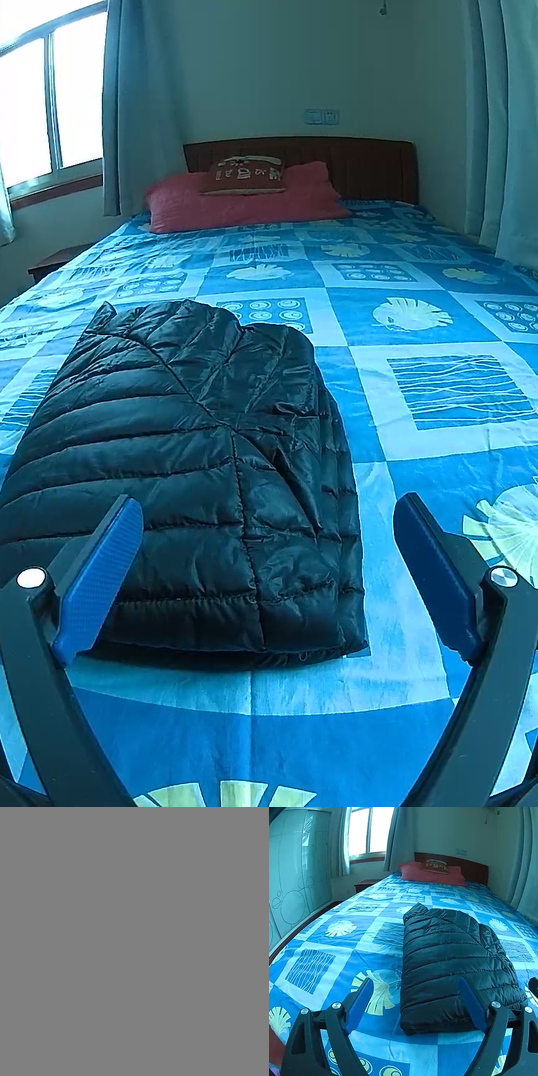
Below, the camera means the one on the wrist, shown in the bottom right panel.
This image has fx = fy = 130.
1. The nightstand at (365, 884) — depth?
1637 mm
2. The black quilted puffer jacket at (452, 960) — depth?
211 mm
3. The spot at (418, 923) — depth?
355 mm
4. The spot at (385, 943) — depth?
396 mm
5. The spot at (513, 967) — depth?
194 mm
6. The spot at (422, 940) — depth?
282 mm
